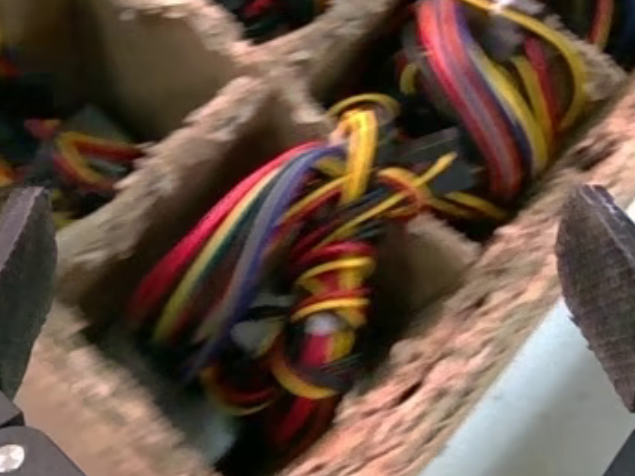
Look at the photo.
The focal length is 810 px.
- What distance is the surface at x=499, y=456 from the camera at?
- 489 millimetres from the camera.
- Tell me the distance between the surface at x=91, y=242 and the surface at x=392, y=59.
- It comes to 131 millimetres.
- what is distance of the surface at x=458, y=83 to the camera
- Close to 227 millimetres.
